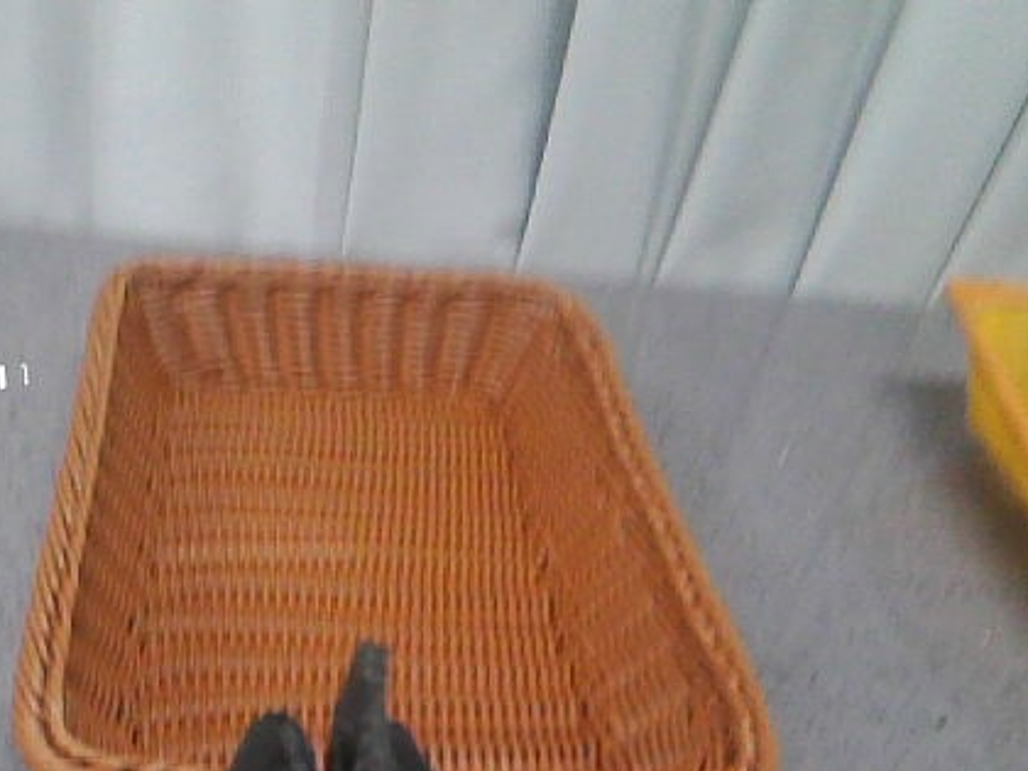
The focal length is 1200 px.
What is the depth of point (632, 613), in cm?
46.5
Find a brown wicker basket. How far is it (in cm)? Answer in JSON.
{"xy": [324, 458], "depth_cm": 57.4}
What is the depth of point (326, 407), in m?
0.61
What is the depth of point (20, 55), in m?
0.69
